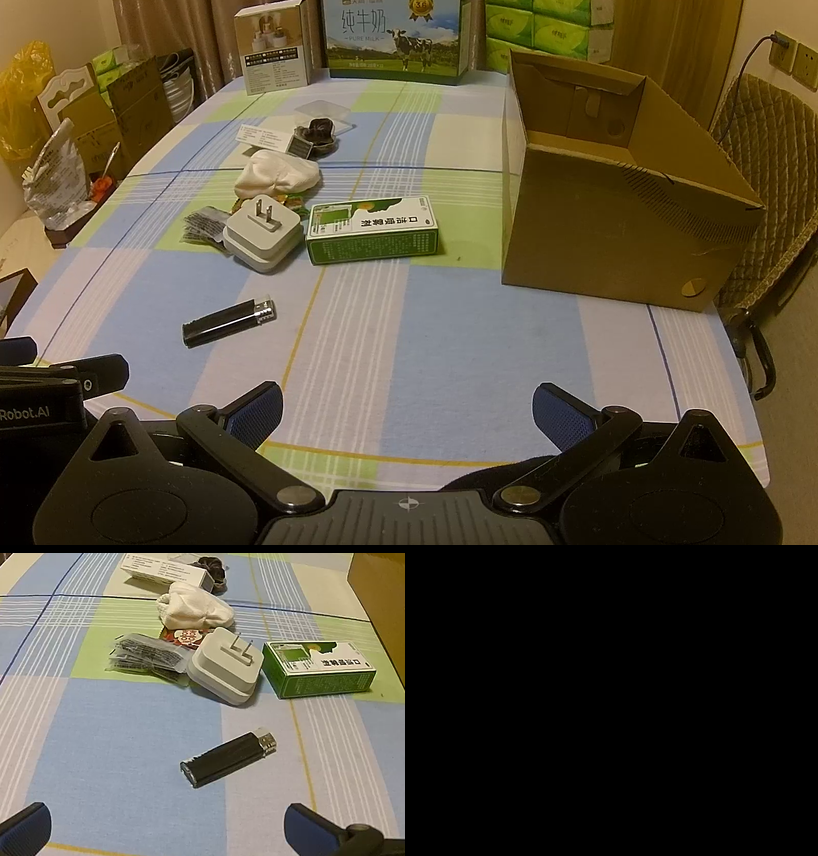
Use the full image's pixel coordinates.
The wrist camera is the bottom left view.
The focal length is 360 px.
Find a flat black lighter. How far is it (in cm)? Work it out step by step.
Position in the image: (229, 759)
Edges: (223, 743), (236, 771)
Apparent size = √((236 − 223)² + (771 − 743)²) = 31 px
Real size ≈ 2.4 cm
Distance from the camera = focal length × real size ÷ apparent size = 360 × 2.4 ÷ 31 = 27.9 cm
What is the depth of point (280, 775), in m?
0.273
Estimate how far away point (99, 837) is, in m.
0.233
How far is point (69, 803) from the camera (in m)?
0.250
